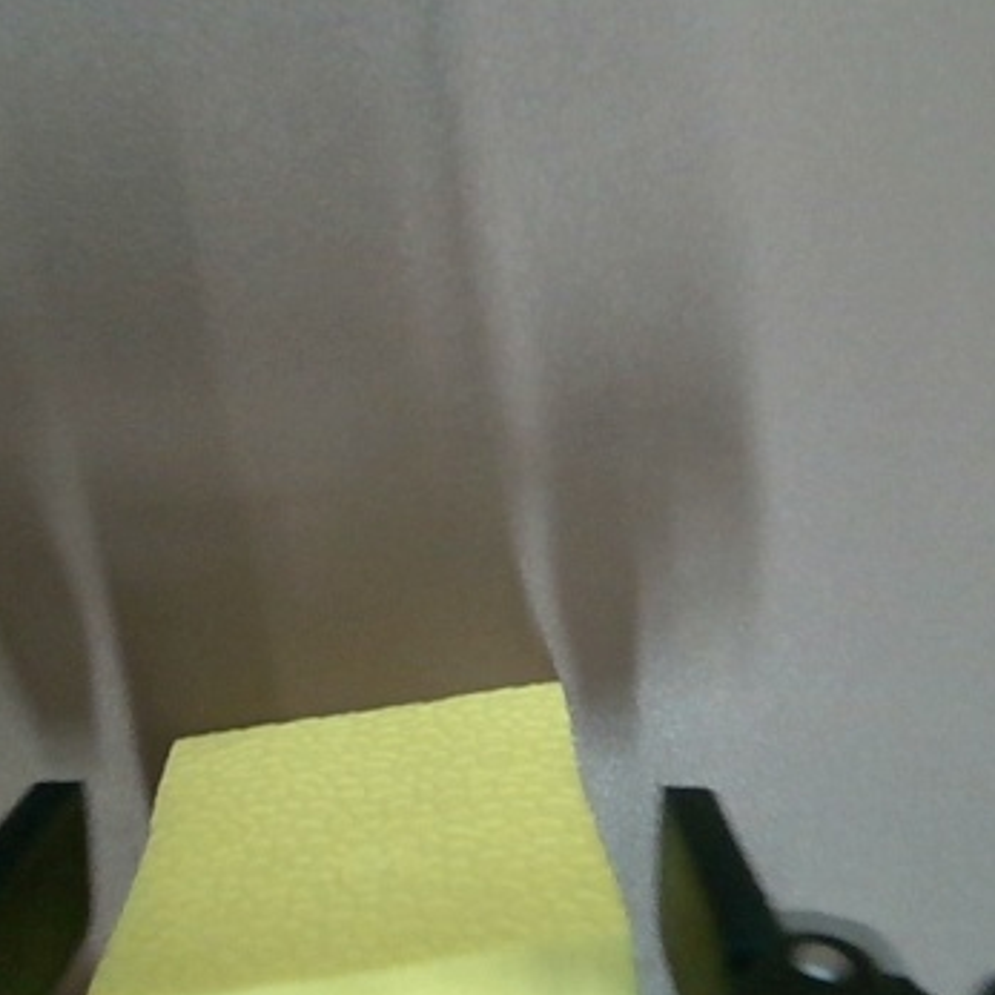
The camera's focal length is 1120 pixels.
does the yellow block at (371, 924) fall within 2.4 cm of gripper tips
no
